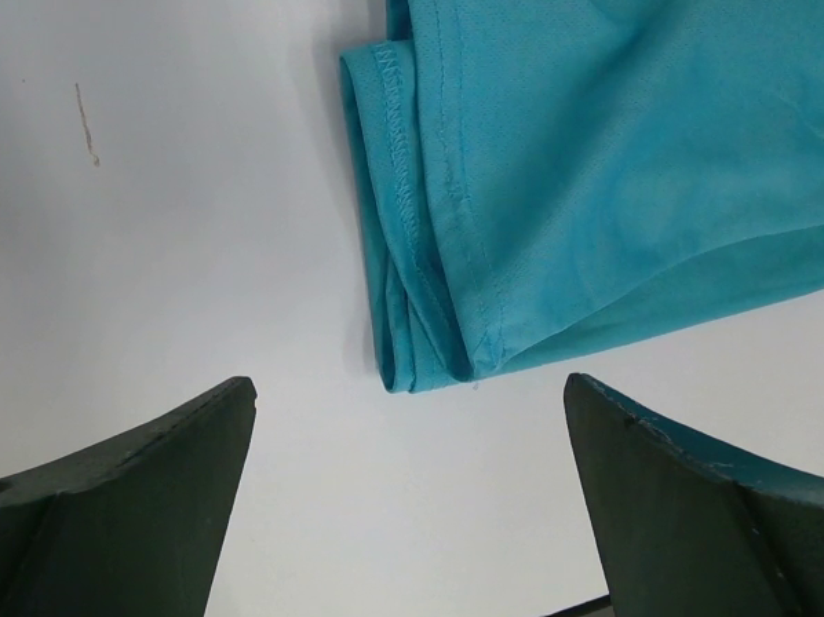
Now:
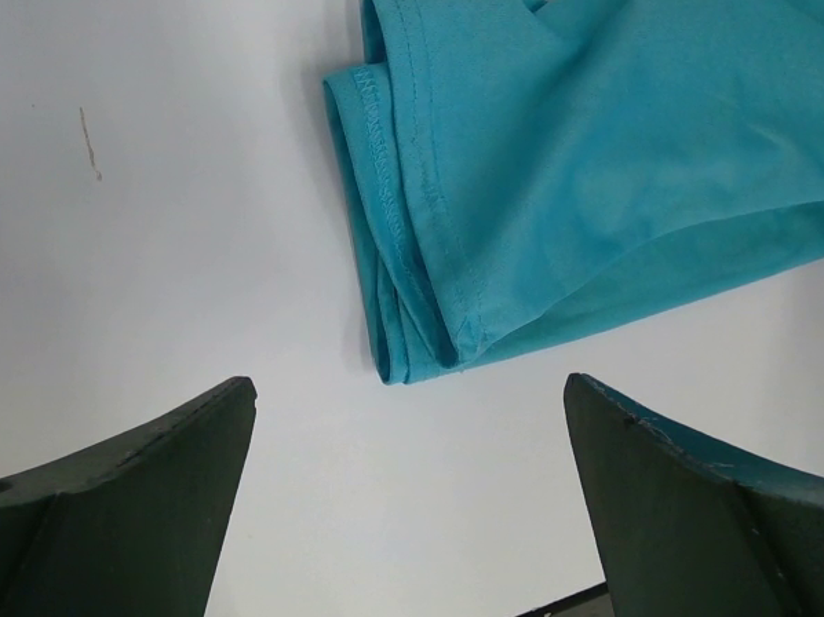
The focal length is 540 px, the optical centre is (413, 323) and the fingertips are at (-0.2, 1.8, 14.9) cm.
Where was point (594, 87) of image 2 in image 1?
[646, 81]
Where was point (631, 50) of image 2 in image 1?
[691, 41]
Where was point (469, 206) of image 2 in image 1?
[496, 209]
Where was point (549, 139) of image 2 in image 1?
[591, 139]
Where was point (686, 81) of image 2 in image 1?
[749, 80]
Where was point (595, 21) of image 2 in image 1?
[653, 5]
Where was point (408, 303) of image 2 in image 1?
[419, 307]
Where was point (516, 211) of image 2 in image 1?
[548, 218]
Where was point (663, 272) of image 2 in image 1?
[695, 284]
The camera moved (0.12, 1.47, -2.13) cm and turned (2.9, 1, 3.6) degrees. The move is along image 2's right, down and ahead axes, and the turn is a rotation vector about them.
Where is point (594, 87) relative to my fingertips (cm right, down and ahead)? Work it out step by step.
Match in image 1: (646, 81)
Lens distortion: small
Corrected for the turn = (646, 81) rotated by (-2.9, -1, -3.6) degrees = (616, 101)
Parallax in x = 616 − 594 = 22 px
Pixels from centre = 616 − 413 = 203 px
Depth = (focal length × move right − pixels from centre × move ahead) / parallax = (540 × 0.12 − 203 × (-2.13)) / 22 = (64.8 − (-432.39)) / 22 = 497.19 / 22 = 22.6 cm
Right of the camera = (x − centre x) × depth / focal length = (594 − 413) × 22.6 / 540 = 7.6 cm
Down from the camera = (y − centre y) × depth / focal length = (87 − 323) × 22.6 / 540 = -9.9 cm
Offset = (right, down, depth) − fingertips = (7.6, -9.9, 22.6) − (-0.2, 1.8, 14.9) = (7.8, -11.7, 7.7) cm
Between the fingers? no
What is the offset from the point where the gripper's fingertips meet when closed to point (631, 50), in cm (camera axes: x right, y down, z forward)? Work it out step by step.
Match in image 1: (691, 41)
Lens distortion: small
Corrected for the turn = (691, 41) rotated by (-2.9, -1, -3.6) degrees = (656, 61)
Parallax in x = 656 − 631 = 25 px
Pixels from centre = 656 − 413 = 243 px
Depth = (focal length × move right − pixels from centre × move ahead) / parallax = (540 × 0.12 − 243 × (-2.13)) / 25 = (64.8 − (-517.59)) / 25 = 582.39 / 25 = 23.3 cm
Right of the camera ≈ 9.5 cm
Down from the camera ≈ -12.0 cm
Offset = (right, down, depth) − fingertips = (9.5, -12.0, 23.3) − (-0.2, 1.8, 14.9) = (9.7, -13.8, 8.4) cm
Between the fingers? no
